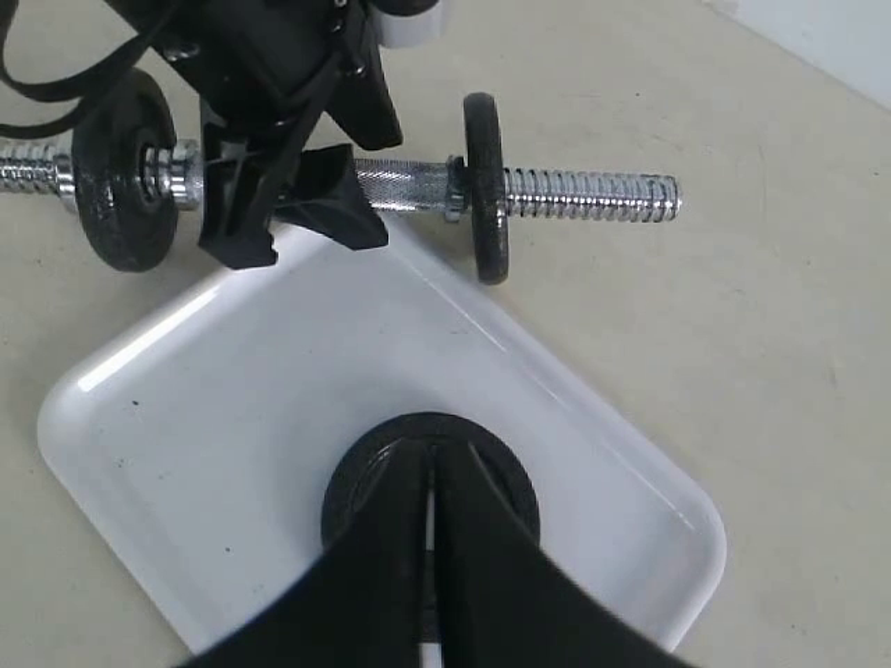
How far forward of the tool tip is the white tray at (199,434), along the tool axis?
(A) 0.088 metres
(B) 0.164 metres
=> B
Could you tell me how far to the left or right the white tray at (199,434) is from the fingers?
(A) 0.104 metres to the left
(B) 0.104 metres to the right
=> A
